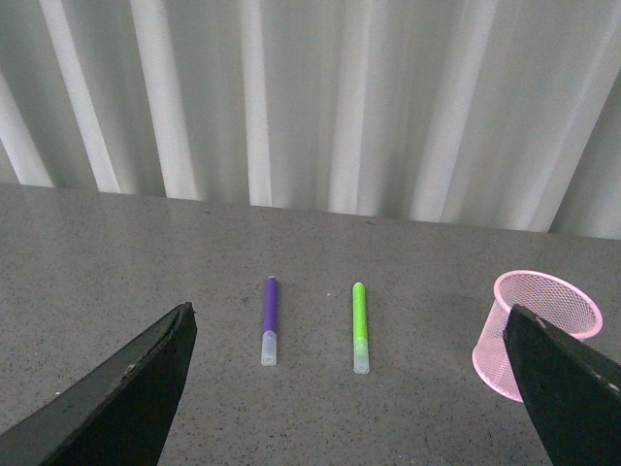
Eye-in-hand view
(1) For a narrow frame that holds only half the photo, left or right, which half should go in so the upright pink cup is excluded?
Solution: left
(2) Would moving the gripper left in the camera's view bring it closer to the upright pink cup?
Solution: no
